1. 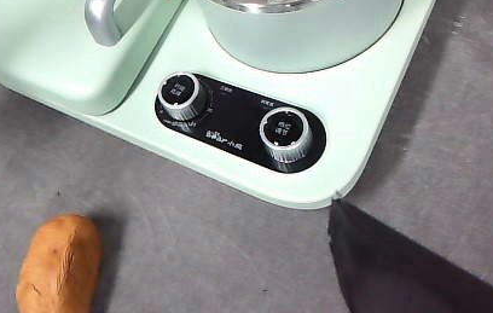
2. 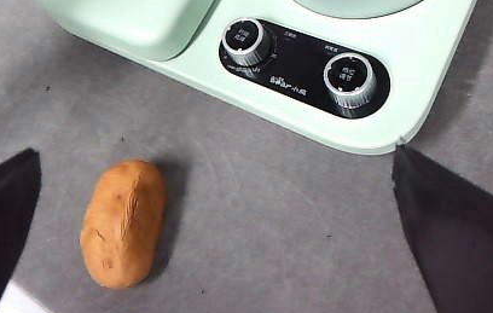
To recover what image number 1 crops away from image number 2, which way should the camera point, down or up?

Down

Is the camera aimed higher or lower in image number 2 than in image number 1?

Lower

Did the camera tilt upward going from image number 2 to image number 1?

Yes

